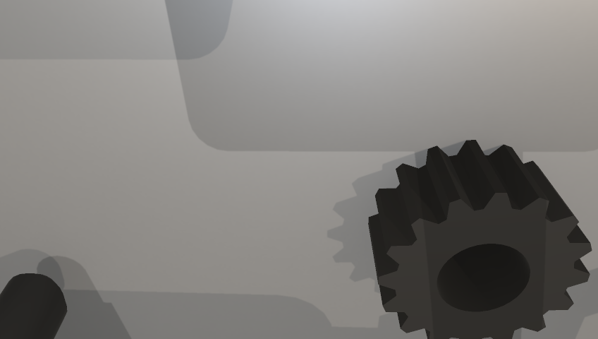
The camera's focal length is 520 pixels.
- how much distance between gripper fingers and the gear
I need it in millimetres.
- 32mm
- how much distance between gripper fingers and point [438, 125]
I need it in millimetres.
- 37mm
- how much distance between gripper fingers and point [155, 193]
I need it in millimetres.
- 40mm
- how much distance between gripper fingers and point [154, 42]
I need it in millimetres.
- 57mm
